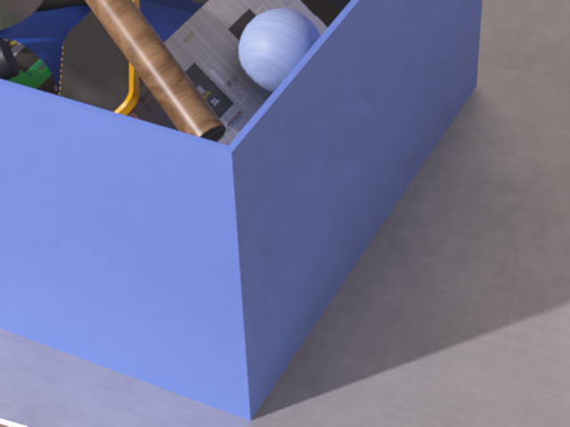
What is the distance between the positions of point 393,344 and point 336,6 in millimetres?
282

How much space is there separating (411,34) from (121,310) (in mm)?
280

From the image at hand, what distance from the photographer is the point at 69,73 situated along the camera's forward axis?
1.003 metres

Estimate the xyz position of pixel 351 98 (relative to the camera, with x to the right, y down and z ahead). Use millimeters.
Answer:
(43, -74, 924)

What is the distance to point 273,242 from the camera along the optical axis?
87.1cm

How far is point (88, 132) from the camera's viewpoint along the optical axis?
0.822 metres

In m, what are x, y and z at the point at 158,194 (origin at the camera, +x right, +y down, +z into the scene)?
(-0.072, -0.011, 0.827)

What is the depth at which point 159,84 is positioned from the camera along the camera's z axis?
89.4cm

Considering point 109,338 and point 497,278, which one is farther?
point 497,278

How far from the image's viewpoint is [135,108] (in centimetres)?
94.6

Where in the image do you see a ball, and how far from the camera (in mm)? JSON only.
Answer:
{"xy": [275, 45], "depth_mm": 935}

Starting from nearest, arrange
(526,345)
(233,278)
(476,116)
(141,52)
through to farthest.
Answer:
(233,278) < (141,52) < (526,345) < (476,116)

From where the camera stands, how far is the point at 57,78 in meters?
1.128

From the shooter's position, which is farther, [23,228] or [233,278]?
[23,228]

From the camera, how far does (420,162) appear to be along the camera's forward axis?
1.104m

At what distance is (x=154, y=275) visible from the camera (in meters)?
0.875

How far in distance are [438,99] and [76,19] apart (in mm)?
305

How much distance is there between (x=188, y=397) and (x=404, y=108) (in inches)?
10.34
